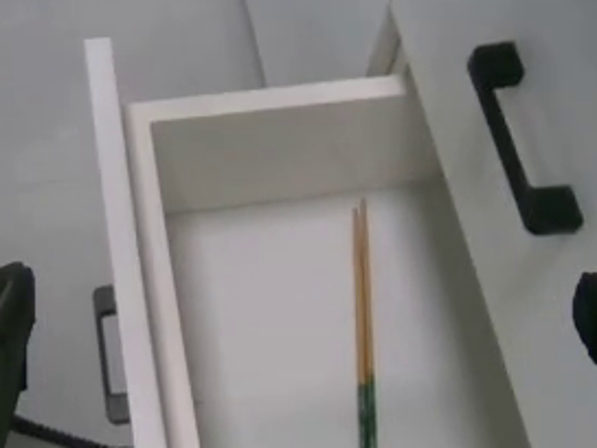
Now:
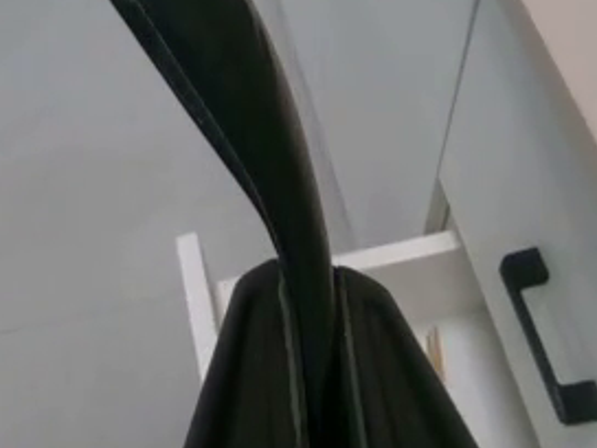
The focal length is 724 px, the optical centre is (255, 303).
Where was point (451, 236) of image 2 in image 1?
[397, 79]
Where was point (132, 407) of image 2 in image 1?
hidden
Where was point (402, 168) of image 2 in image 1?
[345, 16]
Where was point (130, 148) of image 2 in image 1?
[36, 15]
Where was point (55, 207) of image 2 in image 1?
out of view
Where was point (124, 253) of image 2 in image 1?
[19, 129]
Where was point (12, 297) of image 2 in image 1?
out of view
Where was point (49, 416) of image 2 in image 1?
out of view
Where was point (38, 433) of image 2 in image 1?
out of view
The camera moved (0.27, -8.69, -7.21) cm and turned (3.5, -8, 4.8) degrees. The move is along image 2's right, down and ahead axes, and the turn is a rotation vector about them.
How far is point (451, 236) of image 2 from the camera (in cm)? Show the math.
Same point in image 1: (397, 79)
Lens distortion: small
Corrected for the turn = (397, 79) rotated by (-3.5, 8, -4.8) degrees = (484, 104)
Disparity in y = 104 - 236 = -132 px
Pixels from centre = 104 - 303 = -199 px
Depth = (focal length * move down - pixels from centre * move ahead) / disparity = (724 * (-8.69) - (-199) * (-7.21)) / (-132) = (-6291.56 - 1434.79) / (-132) = -7726.35 / (-132) = 58.5 cm
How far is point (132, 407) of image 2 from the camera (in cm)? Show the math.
Same point in image 1: hidden, so can't triangulate
Depth ~ 109.5 cm
